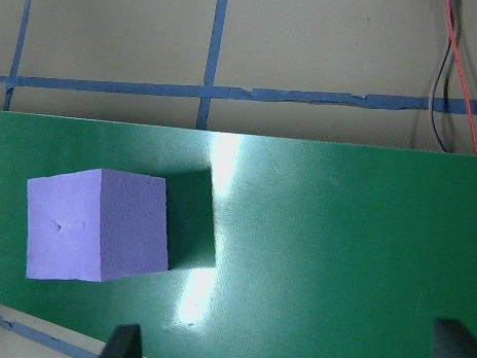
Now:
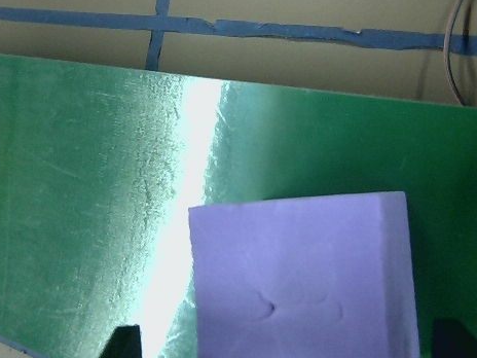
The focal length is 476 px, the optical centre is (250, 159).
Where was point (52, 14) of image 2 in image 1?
[119, 85]
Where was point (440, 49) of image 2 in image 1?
[426, 109]
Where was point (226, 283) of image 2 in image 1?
moved
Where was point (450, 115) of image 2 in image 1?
[427, 159]
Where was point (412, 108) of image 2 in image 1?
[401, 154]
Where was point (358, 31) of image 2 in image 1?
[363, 96]
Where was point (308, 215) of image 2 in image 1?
moved
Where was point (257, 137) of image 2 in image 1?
[290, 177]
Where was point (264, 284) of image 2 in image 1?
moved
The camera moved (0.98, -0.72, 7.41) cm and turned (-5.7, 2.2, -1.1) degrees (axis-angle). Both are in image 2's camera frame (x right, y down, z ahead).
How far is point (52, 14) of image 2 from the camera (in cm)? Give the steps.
In image 1: (119, 85)
Lens distortion: small
Corrected for the turn = (119, 85) rotated by (5.7, -2.2, 1.1) degrees = (98, 32)
Shift in x = 98 - 52 = 46 px
Pixels from centre = 98 - 250 = -152 px
Depth = (focal length * move right - pixels from centre * move ahead) / shift = (476 * 0.98 - (-152) * 7.41) / 46 = (466.48 - (-1126.32)) / 46 = 1592.8 / 46 = 34.6 cm
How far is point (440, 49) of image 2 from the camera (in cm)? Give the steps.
In image 1: (426, 109)
Lens distortion: small
Corrected for the turn = (426, 109) rotated by (5.7, -2.2, 1.1) degrees = (409, 65)
Shift in x = 409 - 440 = -31 px
Pixels from centre = 409 - 250 = 159 px
Depth = (focal length * move right - pixels from centre * move ahead) / shift = (476 * 0.98 - 159 * 7.41) / (-31) = (466.48 - 1178.19) / (-31) = -711.71 / (-31) = 23.0 cm
